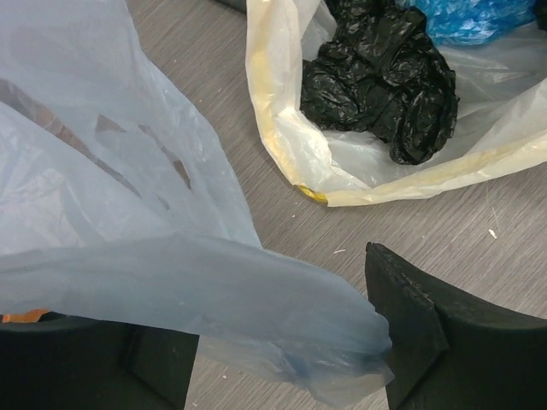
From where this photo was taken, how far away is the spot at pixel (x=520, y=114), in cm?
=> 23.2 cm
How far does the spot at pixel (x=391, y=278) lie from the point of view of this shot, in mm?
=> 109 mm
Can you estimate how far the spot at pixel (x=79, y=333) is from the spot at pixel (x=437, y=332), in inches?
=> 2.7 in
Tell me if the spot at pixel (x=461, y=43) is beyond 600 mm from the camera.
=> no
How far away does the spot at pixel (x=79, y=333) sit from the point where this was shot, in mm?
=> 63 mm
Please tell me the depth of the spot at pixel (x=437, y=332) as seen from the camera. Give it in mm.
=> 76 mm
